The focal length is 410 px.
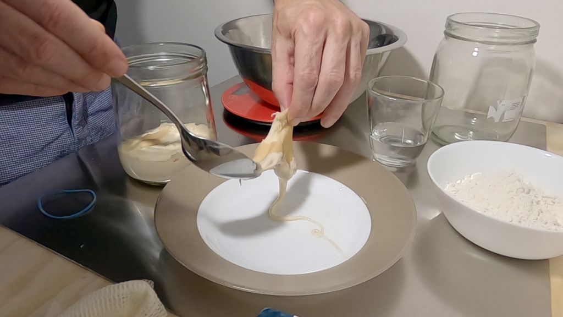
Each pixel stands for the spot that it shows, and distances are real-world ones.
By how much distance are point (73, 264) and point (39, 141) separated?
1.25 feet

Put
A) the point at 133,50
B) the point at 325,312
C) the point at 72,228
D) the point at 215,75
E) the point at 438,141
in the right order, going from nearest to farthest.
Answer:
the point at 325,312 < the point at 72,228 < the point at 133,50 < the point at 438,141 < the point at 215,75

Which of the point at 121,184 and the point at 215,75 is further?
the point at 215,75

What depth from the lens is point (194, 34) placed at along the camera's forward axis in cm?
114

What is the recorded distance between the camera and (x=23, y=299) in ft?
1.33

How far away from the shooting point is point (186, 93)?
1.90 feet

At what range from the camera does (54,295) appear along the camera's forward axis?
0.41 meters

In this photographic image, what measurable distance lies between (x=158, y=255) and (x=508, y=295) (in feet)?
1.21

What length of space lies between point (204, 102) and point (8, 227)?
29 cm

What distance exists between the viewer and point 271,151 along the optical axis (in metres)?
0.51

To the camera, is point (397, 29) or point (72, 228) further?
point (397, 29)

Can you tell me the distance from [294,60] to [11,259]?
1.30ft

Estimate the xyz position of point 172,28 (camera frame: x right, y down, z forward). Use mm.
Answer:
(-305, -363, 1161)

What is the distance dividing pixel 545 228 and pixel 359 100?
1.61 feet

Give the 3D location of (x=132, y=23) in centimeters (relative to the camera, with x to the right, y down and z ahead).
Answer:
(-44, -40, 122)

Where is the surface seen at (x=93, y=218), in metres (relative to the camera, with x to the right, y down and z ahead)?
(-0.23, 0.08, 0.52)

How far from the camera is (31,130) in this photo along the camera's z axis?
0.72 m

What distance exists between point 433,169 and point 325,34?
22 cm

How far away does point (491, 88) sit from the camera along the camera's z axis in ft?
2.33

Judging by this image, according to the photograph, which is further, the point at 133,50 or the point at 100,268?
the point at 133,50

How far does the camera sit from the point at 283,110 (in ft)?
1.77

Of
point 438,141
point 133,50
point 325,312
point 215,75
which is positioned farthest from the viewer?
point 215,75

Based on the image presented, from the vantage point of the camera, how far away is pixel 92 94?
0.79 m
